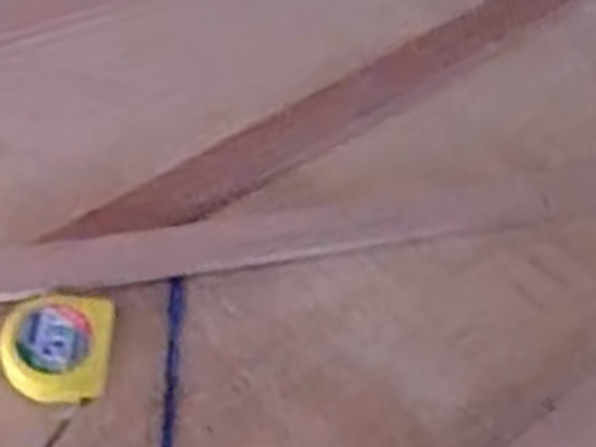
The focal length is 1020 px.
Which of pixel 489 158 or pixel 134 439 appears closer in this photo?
pixel 134 439

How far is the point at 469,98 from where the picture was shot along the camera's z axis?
793 millimetres

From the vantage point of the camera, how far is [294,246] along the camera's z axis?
28.06 inches

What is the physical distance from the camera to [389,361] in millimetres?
682

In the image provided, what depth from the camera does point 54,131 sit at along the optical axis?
0.754 metres

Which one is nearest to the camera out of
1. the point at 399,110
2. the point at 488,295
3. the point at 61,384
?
the point at 61,384

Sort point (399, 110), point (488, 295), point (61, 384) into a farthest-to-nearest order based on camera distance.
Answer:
point (399, 110)
point (488, 295)
point (61, 384)

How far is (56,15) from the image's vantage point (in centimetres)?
79.2

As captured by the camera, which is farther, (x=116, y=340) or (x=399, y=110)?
(x=399, y=110)

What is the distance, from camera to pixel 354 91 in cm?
77.9

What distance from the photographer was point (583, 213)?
2.420 feet

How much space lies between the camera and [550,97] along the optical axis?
2.622ft

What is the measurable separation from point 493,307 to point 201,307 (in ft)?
0.650

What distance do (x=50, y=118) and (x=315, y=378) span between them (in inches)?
10.96

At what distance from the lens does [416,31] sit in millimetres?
818

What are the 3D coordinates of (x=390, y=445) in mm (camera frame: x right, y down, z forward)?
(59, 141, 648)

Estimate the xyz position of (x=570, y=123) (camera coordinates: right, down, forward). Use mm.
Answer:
(210, -77, 787)

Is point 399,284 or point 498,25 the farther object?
point 498,25

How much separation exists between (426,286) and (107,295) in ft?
0.711

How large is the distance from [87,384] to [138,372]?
0.036 meters

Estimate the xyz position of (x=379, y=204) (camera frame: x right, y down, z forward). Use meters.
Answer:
(0.059, -0.014, 0.734)

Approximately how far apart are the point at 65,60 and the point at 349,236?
0.838ft

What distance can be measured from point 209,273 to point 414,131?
0.640ft
